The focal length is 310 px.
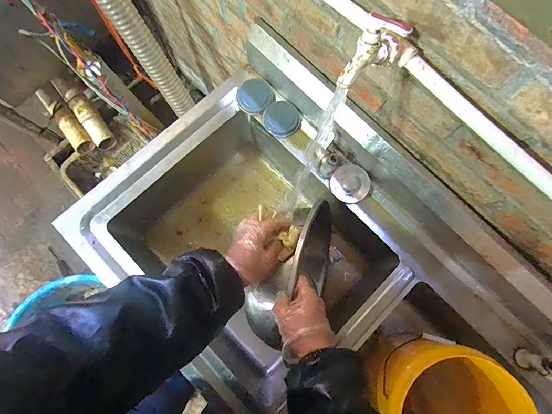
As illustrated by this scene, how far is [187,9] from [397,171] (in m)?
0.782

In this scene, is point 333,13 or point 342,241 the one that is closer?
point 333,13

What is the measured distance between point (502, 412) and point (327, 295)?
0.429 meters

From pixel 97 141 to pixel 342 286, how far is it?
111.4 cm

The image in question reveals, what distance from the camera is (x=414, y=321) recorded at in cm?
82.2

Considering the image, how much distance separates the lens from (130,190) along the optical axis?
2.241ft

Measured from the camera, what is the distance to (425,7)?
1.235 ft

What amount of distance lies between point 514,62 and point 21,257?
1.826 meters

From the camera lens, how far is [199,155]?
2.474 feet

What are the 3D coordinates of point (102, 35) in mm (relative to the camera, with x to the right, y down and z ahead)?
(-611, -600, 1087)

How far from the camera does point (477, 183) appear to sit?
1.730 feet

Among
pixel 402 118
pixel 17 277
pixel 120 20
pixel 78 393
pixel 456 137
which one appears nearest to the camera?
pixel 78 393

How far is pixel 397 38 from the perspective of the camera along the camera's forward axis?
0.402 metres

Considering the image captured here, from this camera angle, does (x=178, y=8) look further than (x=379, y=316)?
Yes

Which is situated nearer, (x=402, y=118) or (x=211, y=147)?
(x=402, y=118)

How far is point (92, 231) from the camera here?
0.659 metres

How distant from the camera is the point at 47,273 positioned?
1.454 metres

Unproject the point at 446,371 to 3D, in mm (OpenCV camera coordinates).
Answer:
(411, 396, 749)

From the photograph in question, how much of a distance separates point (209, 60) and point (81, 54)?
38.8 centimetres

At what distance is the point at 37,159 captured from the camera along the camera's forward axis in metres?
1.447

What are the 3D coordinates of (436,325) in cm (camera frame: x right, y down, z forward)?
(43.5, 32.1, 84.3)

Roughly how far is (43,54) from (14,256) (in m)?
0.903

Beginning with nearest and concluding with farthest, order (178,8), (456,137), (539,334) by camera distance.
1. (456,137)
2. (539,334)
3. (178,8)
